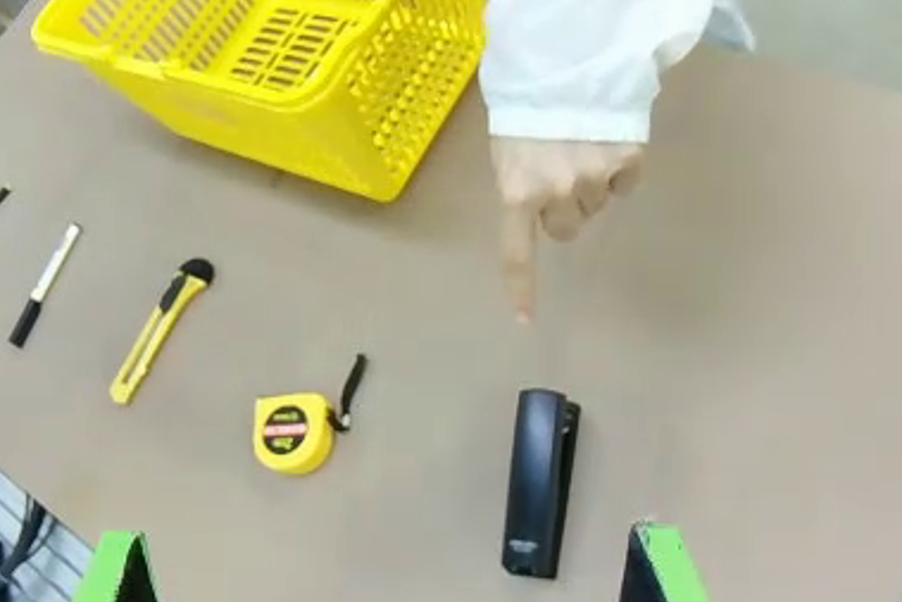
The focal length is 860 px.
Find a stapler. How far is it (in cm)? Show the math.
Pixel: (541, 481)
Endpoints: (528, 578), (551, 391)
Size in the image = √((551 - 528)² + (578 - 391)²) = 188 px
Actual size ≈ 11.7 cm
Distance = focal length · actual size / size in the image = 860 · 11.7 / 188 = 53.5 cm
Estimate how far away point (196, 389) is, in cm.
69.7
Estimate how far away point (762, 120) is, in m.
0.61
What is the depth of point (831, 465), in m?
0.49
